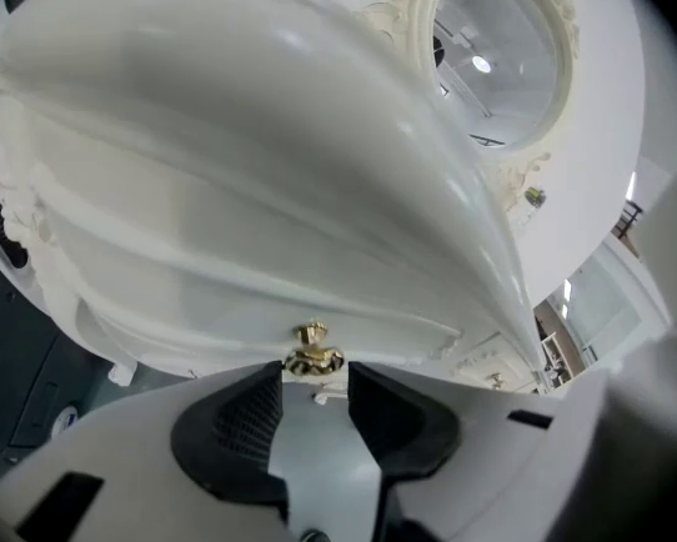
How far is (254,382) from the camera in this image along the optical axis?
0.209ft

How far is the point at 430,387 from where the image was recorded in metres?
0.06

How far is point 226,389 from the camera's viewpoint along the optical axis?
5.5cm

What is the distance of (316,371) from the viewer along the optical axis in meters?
0.09

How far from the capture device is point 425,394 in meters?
0.06

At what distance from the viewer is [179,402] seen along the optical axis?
40 mm
